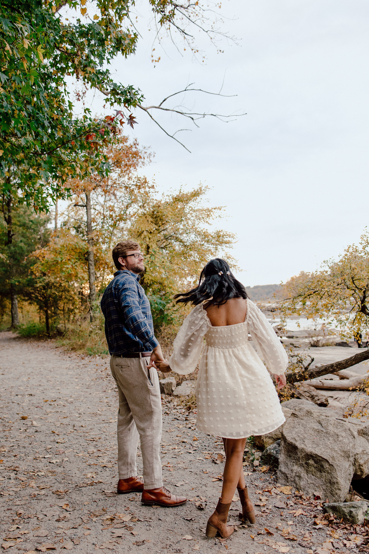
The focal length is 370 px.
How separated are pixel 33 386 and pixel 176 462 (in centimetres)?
558

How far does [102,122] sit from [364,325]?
6231 mm

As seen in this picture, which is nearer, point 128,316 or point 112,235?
point 128,316

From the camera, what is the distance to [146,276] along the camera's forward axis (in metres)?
13.5

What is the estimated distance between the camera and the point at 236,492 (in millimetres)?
3725

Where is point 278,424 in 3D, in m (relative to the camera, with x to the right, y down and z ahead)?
(0.71, 1.11, 2.76)

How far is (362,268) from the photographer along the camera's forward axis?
6898 mm

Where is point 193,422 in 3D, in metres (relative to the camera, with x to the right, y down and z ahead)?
(0.15, 2.35, 5.91)

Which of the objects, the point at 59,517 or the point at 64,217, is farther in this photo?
the point at 64,217

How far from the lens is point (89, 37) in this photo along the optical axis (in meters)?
5.87

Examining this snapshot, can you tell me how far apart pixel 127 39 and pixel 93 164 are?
216 cm

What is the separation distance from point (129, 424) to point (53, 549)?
1.04m

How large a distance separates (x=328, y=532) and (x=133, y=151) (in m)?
16.2

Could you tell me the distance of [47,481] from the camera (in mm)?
3975

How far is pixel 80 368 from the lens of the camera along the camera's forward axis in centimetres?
1108

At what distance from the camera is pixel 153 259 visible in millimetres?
13586

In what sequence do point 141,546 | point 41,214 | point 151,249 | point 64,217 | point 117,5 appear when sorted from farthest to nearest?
point 41,214 → point 64,217 → point 151,249 → point 117,5 → point 141,546

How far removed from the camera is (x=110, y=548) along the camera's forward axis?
2.72m

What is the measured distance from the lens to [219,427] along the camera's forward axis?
8.75 feet

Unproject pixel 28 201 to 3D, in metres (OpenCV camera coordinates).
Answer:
(-2.69, -1.31, 6.30)

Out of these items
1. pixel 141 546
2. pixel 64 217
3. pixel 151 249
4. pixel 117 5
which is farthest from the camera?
pixel 64 217

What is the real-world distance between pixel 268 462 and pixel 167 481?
3.87 feet

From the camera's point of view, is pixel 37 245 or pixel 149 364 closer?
pixel 149 364
